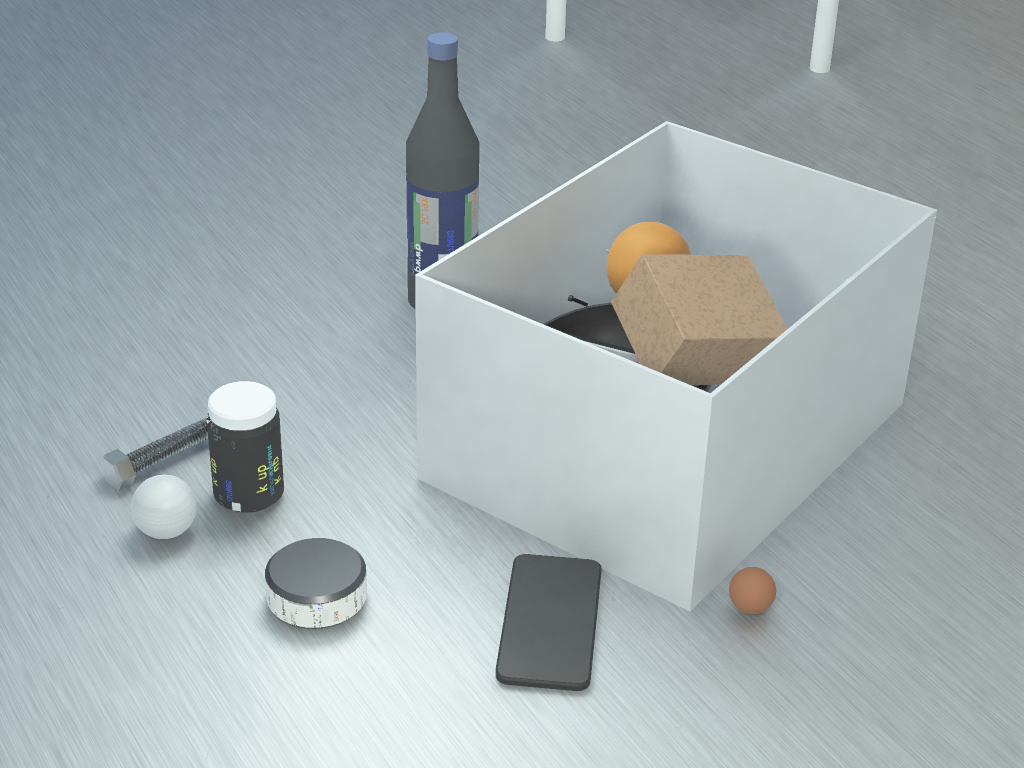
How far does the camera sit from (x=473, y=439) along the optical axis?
1553 millimetres

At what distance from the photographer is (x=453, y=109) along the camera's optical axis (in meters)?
1.758

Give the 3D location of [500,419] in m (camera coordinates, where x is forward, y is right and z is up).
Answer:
(1.519, -0.010, -0.031)

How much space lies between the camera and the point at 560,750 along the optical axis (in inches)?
52.83

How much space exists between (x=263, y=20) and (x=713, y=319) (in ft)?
4.169

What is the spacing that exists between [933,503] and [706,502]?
0.299m

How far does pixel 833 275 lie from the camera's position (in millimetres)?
1725

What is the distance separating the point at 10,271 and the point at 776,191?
844 mm

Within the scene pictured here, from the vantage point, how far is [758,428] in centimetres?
145.8

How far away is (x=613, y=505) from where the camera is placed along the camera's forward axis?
147.9cm

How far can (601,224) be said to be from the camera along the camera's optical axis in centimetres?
173.0

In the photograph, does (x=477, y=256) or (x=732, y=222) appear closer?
(x=477, y=256)

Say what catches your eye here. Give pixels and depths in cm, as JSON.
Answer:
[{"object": "box", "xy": [697, 315], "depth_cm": 148.3}]

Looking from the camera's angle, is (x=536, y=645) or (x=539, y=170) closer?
(x=536, y=645)

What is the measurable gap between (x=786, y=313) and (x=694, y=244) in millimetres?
121

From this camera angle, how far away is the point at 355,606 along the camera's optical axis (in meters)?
1.456

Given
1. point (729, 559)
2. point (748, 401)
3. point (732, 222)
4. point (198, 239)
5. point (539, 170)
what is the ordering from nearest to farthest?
point (748, 401) < point (729, 559) < point (732, 222) < point (198, 239) < point (539, 170)

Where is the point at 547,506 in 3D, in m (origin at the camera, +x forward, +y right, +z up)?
(1.531, 0.031, -0.108)
